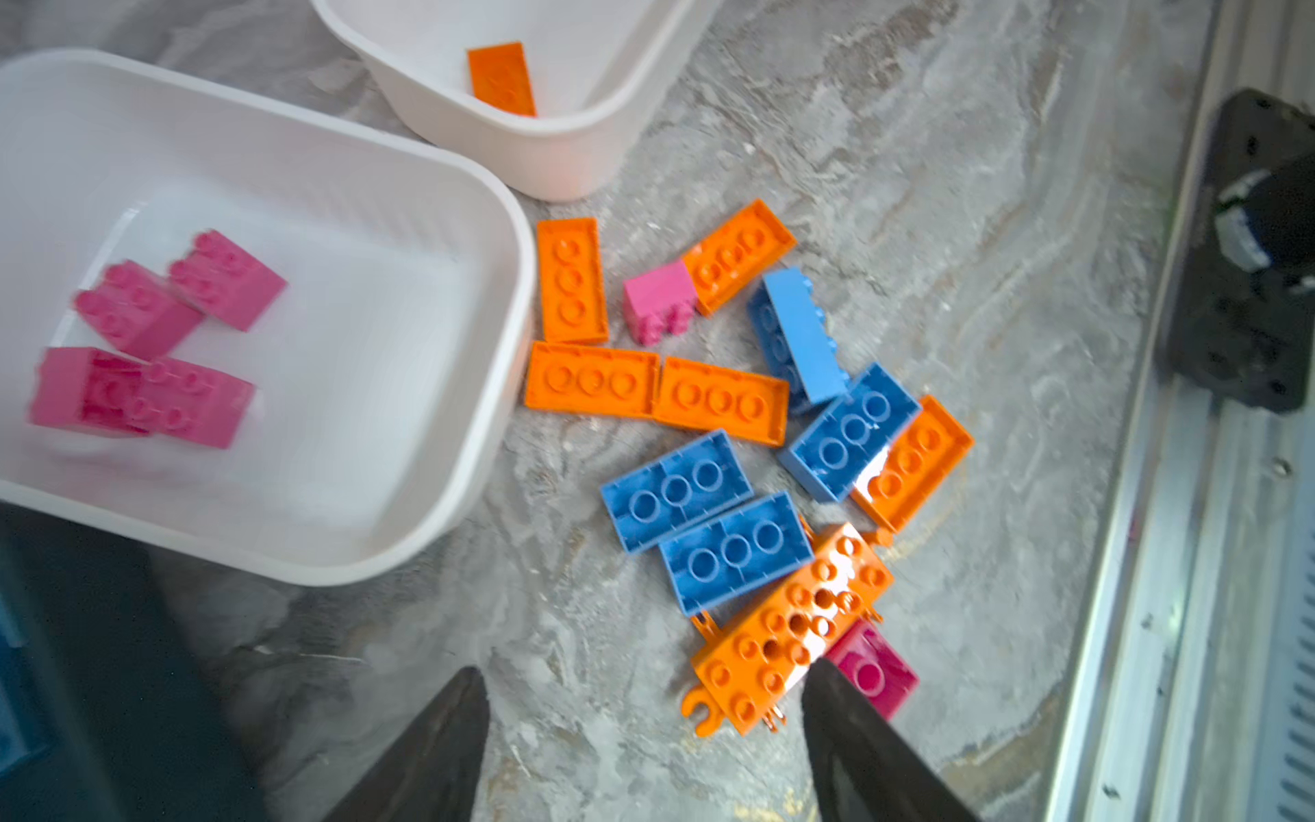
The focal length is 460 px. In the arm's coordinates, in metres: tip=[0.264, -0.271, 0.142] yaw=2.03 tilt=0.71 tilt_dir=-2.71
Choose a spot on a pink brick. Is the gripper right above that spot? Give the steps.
Pink brick: pixel (144, 320)
Going straight down, the gripper lands at: (631, 609)
Offset right in the picture ~ -0.226 m
Offset up in the picture ~ 0.125 m
Picture right, in the arm's axes = (cos(yaw), sin(yaw)) = (cos(2.03), sin(2.03)) = (-0.443, 0.896)
Picture up, in the arm's axes = (-sin(yaw), cos(yaw)) = (-0.896, -0.443)
Move = offset right * picture right + offset up * picture up = -0.226 * (-0.443, 0.896) + 0.125 * (-0.896, -0.443) = (-0.012, -0.258) m
Goal = tip + move = (0.264, -0.271) + (-0.012, -0.258) = (0.252, -0.529) m
Distance to move = sqrt((-0.012)**2 + (-0.258)**2) = 0.258 m
Lined up (within 0.02 m)? 0.258 >= 0.02, so no
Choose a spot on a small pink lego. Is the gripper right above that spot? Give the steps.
Small pink lego: pixel (221, 278)
Going straight down, the gripper lands at: (631, 609)
Offset right in the picture ~ -0.195 m
Offset up in the picture ~ 0.145 m
Picture right, in the arm's axes = (cos(yaw), sin(yaw)) = (cos(2.03), sin(2.03)) = (-0.443, 0.896)
Picture up, in the arm's axes = (-sin(yaw), cos(yaw)) = (-0.896, -0.443)
Move = offset right * picture right + offset up * picture up = -0.195 * (-0.443, 0.896) + 0.145 * (-0.896, -0.443) = (-0.044, -0.239) m
Goal = tip + move = (0.264, -0.271) + (-0.044, -0.239) = (0.220, -0.510) m
Distance to move = sqrt((-0.044)**2 + (-0.239)**2) = 0.243 m
Lined up (within 0.02 m)? 0.243 >= 0.02, so no
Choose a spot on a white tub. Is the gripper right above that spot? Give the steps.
White tub: pixel (144, 155)
Going straight down, the gripper lands at: (631, 609)
Offset right in the picture ~ -0.238 m
Offset up in the picture ~ 0.204 m
Picture right, in the arm's axes = (cos(yaw), sin(yaw)) = (cos(2.03), sin(2.03)) = (-0.443, 0.896)
Picture up, in the arm's axes = (-sin(yaw), cos(yaw)) = (-0.896, -0.443)
Move = offset right * picture right + offset up * picture up = -0.238 * (-0.443, 0.896) + 0.204 * (-0.896, -0.443) = (-0.077, -0.304) m
Goal = tip + move = (0.264, -0.271) + (-0.077, -0.304) = (0.187, -0.575) m
Distance to move = sqrt((-0.077)**2 + (-0.304)**2) = 0.314 m
Lined up (within 0.02 m)? 0.314 >= 0.02, so no
